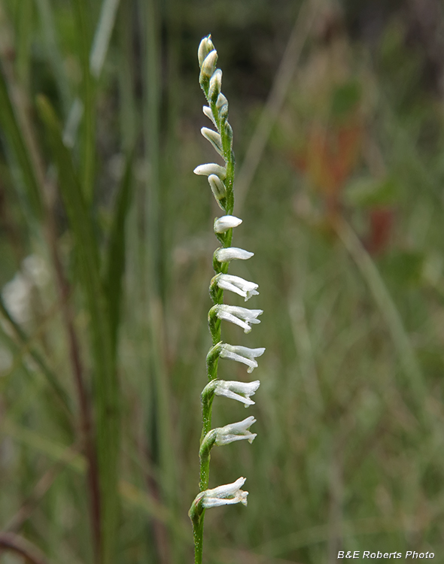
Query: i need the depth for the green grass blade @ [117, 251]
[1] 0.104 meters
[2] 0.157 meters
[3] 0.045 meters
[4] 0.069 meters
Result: [2] 0.157 meters
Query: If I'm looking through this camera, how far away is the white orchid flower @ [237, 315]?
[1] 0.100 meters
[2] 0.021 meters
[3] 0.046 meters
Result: [1] 0.100 meters
